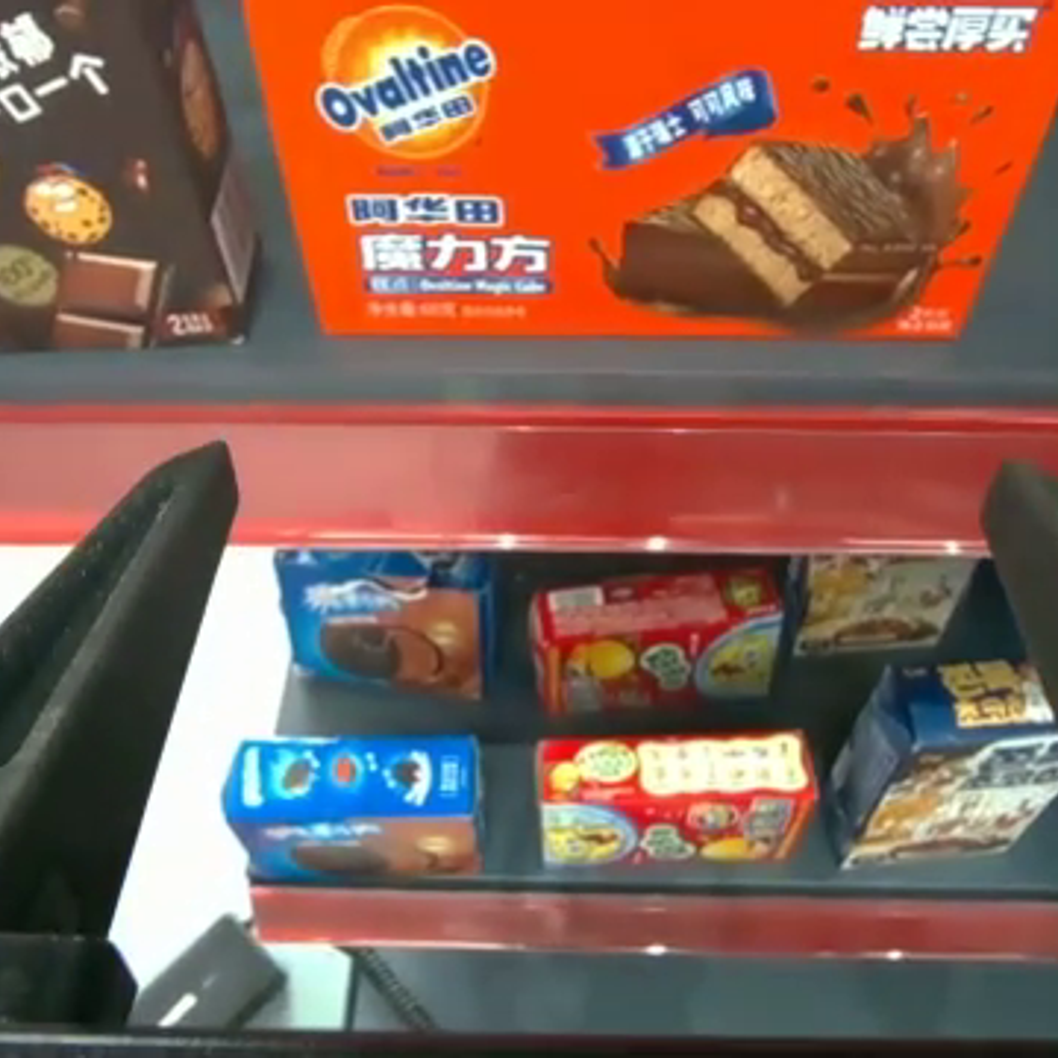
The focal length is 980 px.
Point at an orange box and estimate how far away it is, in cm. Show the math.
Position in the image: (665, 163)
Opposite edges: (283, 170), (1027, 170)
Span in pixels = 1027 - 283 = 744 px
True span ≈ 15.7 cm
Depth = focal length * true span / span in pixels = 980 * 15.7 / 744 = 20.7 cm
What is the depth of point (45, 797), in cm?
8.0
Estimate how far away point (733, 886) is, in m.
0.55
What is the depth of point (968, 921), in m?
0.56
